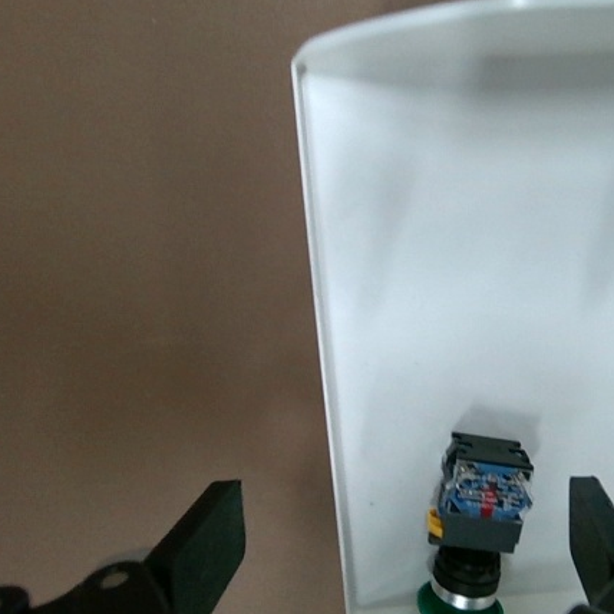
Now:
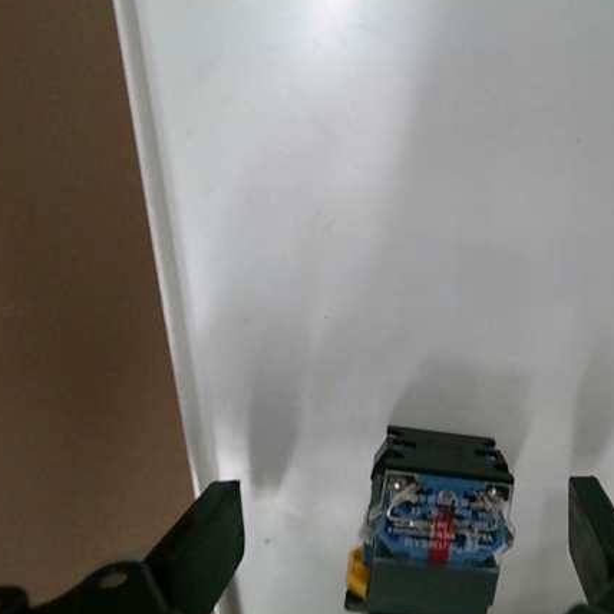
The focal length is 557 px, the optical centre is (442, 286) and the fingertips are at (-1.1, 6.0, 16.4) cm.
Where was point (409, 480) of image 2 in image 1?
[470, 466]
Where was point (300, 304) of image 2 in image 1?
[399, 354]
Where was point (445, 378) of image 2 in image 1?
[489, 404]
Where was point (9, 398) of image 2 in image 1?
[171, 403]
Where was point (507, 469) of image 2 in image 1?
[528, 461]
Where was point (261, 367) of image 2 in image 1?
[374, 393]
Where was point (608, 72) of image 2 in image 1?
[600, 212]
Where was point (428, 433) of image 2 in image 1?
[478, 438]
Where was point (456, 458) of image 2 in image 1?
[497, 453]
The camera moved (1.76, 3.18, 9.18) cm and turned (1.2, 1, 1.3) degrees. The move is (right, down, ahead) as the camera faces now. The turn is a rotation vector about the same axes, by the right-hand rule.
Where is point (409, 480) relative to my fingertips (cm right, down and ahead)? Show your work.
Same point in image 1: (470, 466)
Lens distortion: small
Corrected for the turn = (470, 466) rotated by (-1.2, -1, -1.3) degrees = (465, 478)
Disparity in x = 465 − 409 = 56 px
Pixels from centre = 465 − 442 = 23 px
Depth = (focal length × move right − pixels from centre × move ahead) / disparity = (557 × 1.76 − 23 × 9.18) / 56 = (980.32 − 211.14) / 56 = 769.18 / 56 = 13.7 cm
Right of the camera = (x − centre x) × depth / focal length = (409 − 442) × 13.7 / 557 = -0.8 cm
Down from the camera = (y − centre y) × depth / focal length = (480 − 286) × 13.7 / 557 = 4.8 cm
Offset = (right, down, depth) − fingertips = (-0.8, 4.8, 13.7) − (-1.1, 6.0, 16.4) = (0.3, -1.2, -2.7) cm
Would closing now pinch that exact spot? maybe
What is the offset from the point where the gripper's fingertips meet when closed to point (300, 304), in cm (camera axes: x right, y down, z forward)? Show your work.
Same point in image 1: (399, 354)
Lens distortion: small
Corrected for the turn = (399, 354) rotated by (-1.2, -1, -1.3) degrees = (391, 367)
Disparity in x = 391 − 300 = 91 px
Pixels from centre = 391 − 442 = -51 px
Depth = (focal length × move right − pixels from centre × move ahead) / disparity = (557 × 1.76 − (-51) × 9.18) / 91 = (980.32 − (-468.18)) / 91 = 1448.5 / 91 = 15.9 cm
Right of the camera = (x − centre x) × depth / focal length = (300 − 442) × 15.9 / 557 = -4.1 cm
Down from the camera = (y − centre y) × depth / focal length = (304 − 286) × 15.9 / 557 = 0.5 cm
Offset = (right, down, depth) − fingertips = (-4.1, 0.5, 15.9) − (-1.1, 6.0, 16.4) = (-3.0, -5.5, -0.5) cm
Would closing now pinch that exact spot? no
